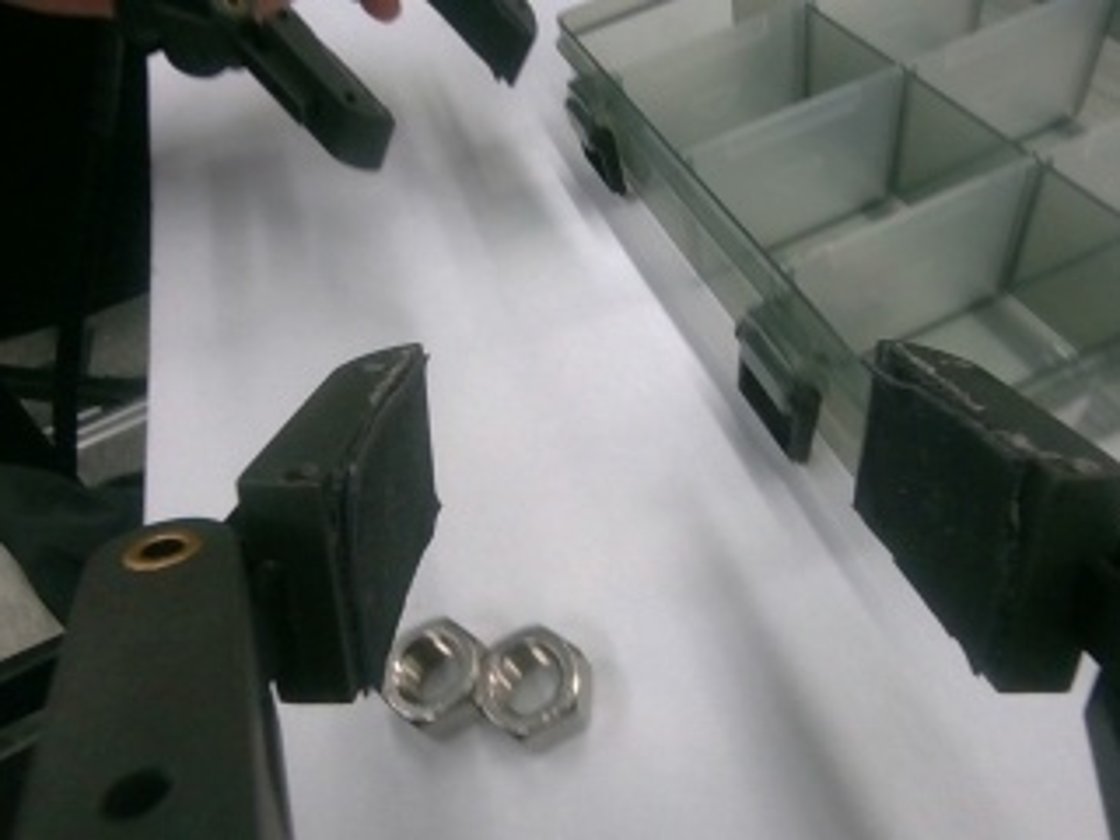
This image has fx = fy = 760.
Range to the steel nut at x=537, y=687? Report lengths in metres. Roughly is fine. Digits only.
0.15
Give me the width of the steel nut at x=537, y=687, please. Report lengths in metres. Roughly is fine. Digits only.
0.02
